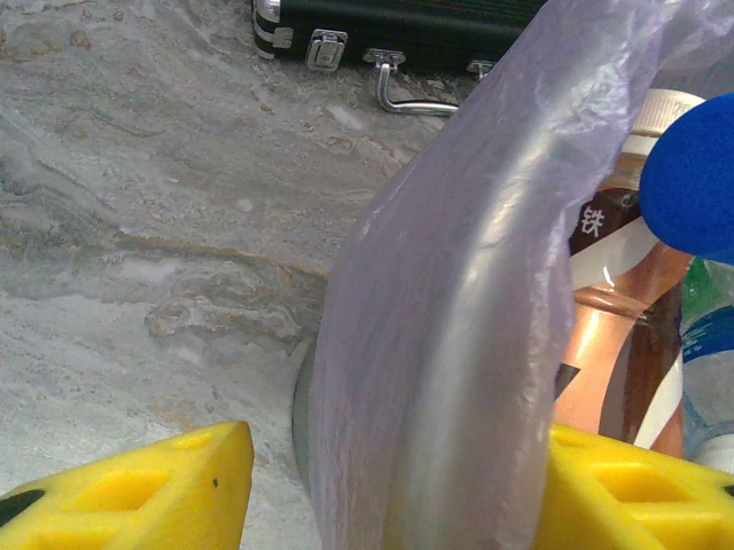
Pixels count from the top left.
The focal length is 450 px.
Input: Where is the bag at pixel (x=459, y=287) left-right relative to the gripper fingers, and how far, in centimetres? Answer in JSON. Positive means left.
Output: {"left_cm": -1.0}
Input: tell me up or down in the wrist image to point at the bag at pixel (x=459, y=287)
Answer in JSON.
Output: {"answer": "up"}
